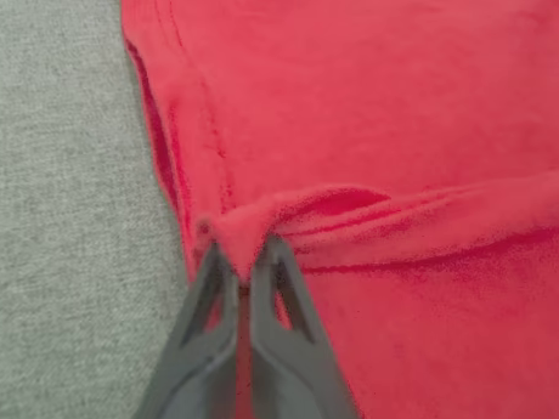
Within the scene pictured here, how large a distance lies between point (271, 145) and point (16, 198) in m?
0.072

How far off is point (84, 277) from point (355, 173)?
0.080 metres

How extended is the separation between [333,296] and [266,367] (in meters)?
0.060

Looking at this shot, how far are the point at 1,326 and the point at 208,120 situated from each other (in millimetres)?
82

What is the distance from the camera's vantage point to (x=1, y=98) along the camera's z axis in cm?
17.1

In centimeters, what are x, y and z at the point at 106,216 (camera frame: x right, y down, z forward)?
(-4.4, 0.2, 14.5)

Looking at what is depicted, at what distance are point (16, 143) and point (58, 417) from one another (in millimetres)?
82

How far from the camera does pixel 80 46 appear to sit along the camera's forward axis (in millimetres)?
194

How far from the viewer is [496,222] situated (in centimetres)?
15.0

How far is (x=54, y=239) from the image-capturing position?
139 mm

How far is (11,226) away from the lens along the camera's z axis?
0.139 metres

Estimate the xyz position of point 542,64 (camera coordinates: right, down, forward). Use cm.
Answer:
(9.4, -5.1, 21.6)

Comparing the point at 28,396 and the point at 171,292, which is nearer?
the point at 28,396

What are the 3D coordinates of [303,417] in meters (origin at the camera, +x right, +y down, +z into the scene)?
(0.003, 0.025, 0.070)

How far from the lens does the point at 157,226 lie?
146mm

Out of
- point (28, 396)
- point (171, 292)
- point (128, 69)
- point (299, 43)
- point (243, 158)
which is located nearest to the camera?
point (28, 396)

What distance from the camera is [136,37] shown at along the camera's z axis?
7.48 inches

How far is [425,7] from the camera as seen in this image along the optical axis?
22.9cm

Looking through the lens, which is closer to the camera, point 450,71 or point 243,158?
point 243,158

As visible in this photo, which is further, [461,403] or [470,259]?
[470,259]

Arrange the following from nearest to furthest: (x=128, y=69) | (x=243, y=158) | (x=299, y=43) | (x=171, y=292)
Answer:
(x=171, y=292), (x=243, y=158), (x=128, y=69), (x=299, y=43)

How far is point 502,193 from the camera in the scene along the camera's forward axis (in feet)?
0.511

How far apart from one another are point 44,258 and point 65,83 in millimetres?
68
